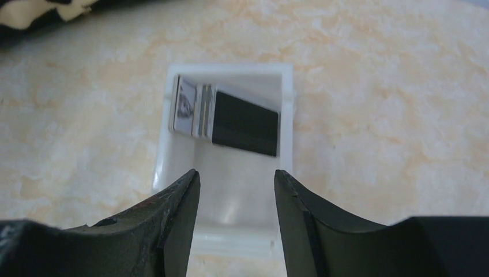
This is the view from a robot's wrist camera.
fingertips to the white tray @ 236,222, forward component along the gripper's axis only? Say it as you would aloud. three centimetres
